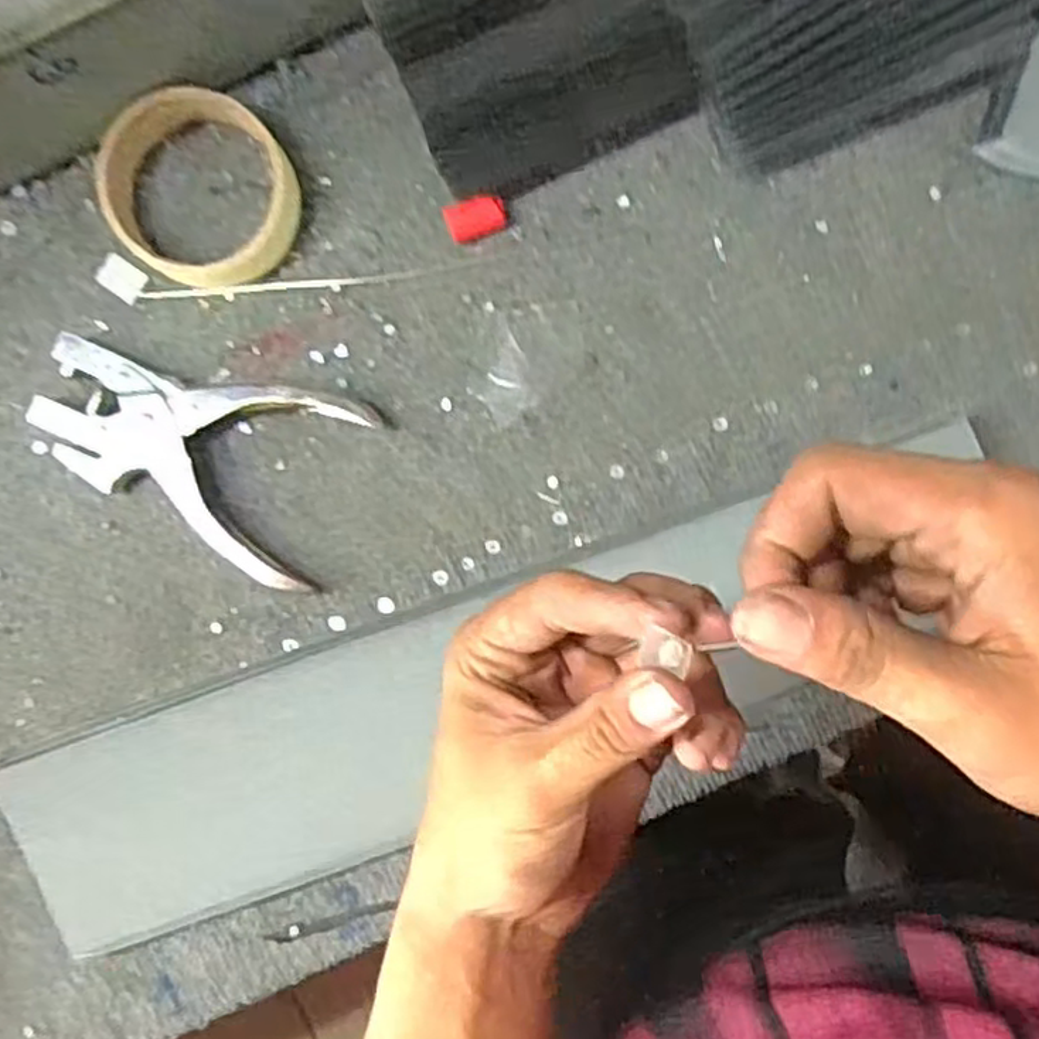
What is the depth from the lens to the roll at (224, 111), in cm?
43.1
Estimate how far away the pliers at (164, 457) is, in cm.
43.9
